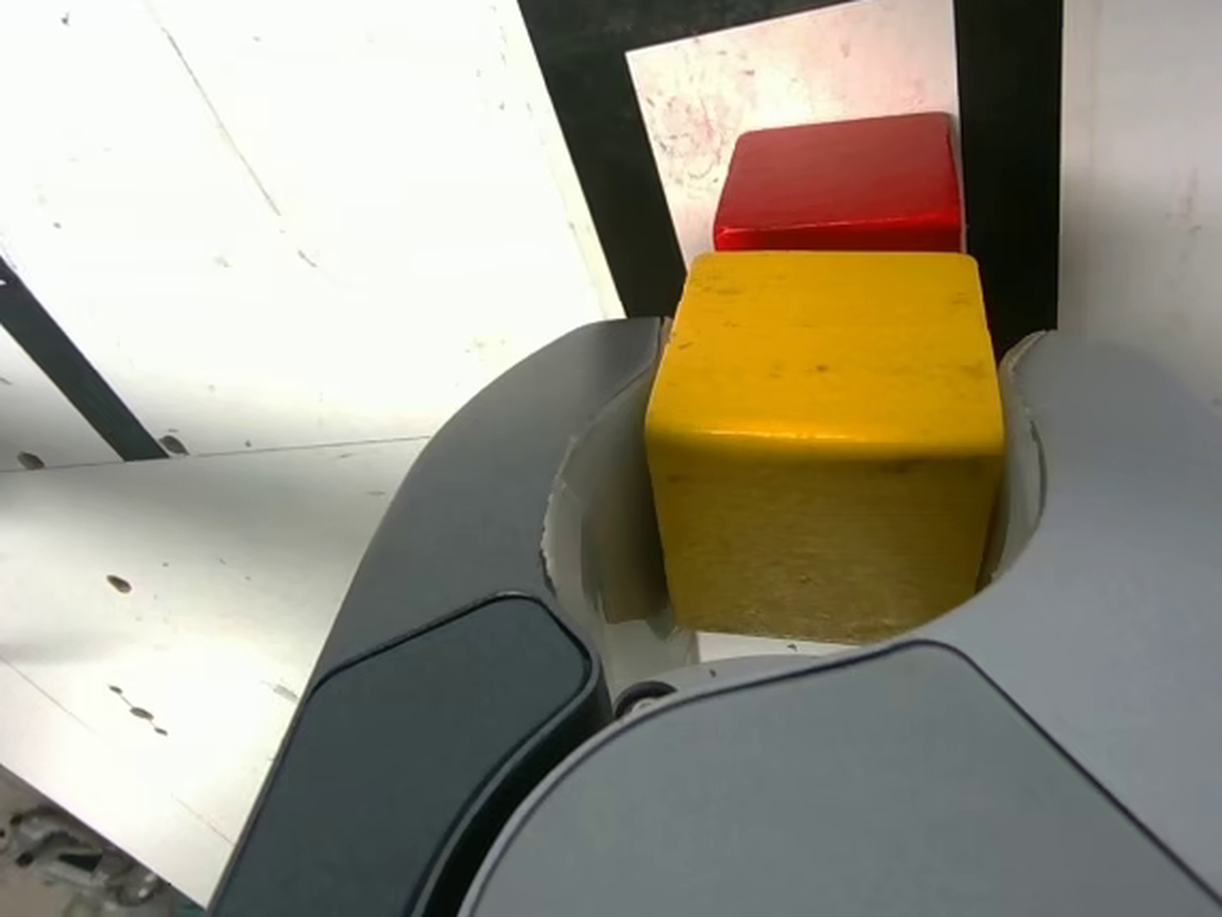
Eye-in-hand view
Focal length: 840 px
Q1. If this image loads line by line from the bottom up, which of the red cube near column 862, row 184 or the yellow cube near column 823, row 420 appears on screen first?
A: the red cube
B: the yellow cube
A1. B

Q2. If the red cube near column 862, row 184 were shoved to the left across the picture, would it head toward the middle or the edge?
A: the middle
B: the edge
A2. A

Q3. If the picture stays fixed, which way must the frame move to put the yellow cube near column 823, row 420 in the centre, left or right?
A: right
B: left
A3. A

